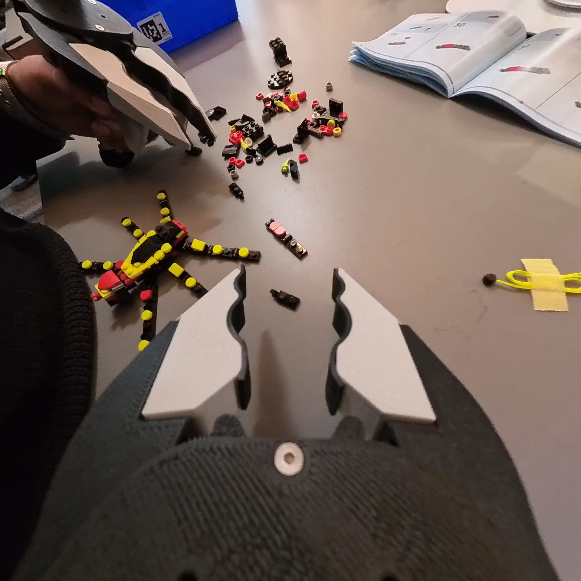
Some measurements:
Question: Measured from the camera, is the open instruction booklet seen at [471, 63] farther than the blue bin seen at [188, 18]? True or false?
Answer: False

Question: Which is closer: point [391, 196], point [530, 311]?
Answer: point [530, 311]

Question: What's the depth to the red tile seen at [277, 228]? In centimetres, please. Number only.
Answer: 19.8

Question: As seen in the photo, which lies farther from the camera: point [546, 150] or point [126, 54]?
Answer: point [126, 54]

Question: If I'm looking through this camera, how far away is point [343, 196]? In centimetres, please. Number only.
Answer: 20.6

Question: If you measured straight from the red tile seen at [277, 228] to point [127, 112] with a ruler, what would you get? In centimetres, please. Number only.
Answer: 14.6

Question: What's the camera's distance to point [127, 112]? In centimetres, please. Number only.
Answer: 19.0

